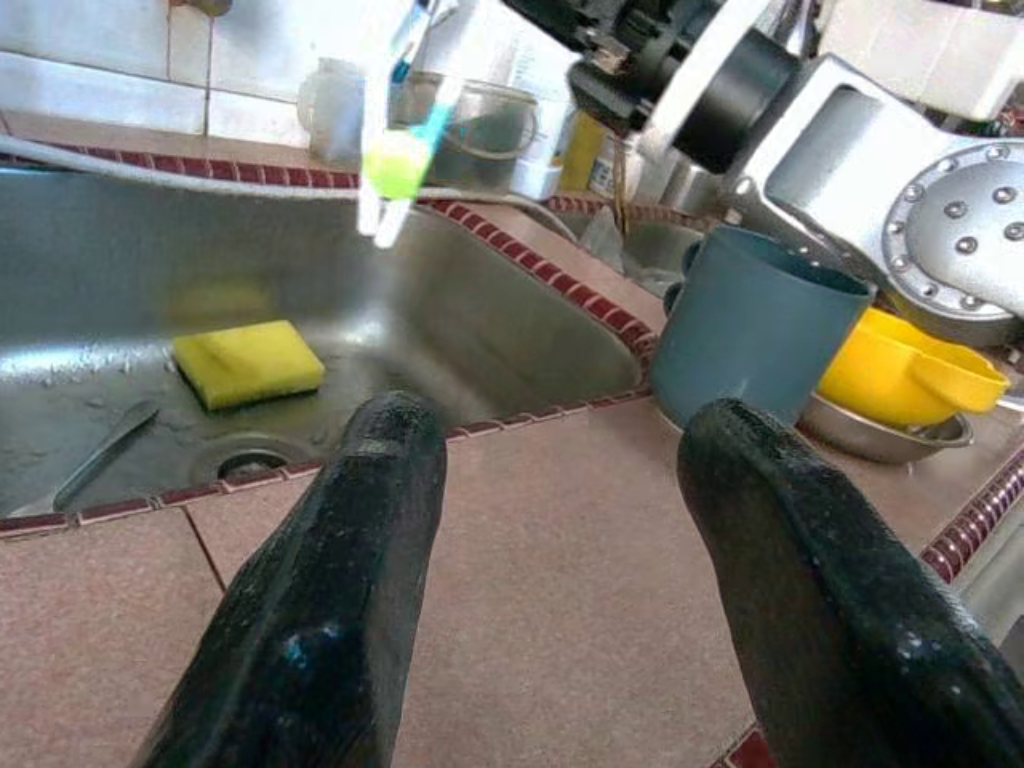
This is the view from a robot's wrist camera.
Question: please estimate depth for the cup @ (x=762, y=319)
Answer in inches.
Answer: roughly 11.6 inches

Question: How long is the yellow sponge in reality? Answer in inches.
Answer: roughly 3.8 inches

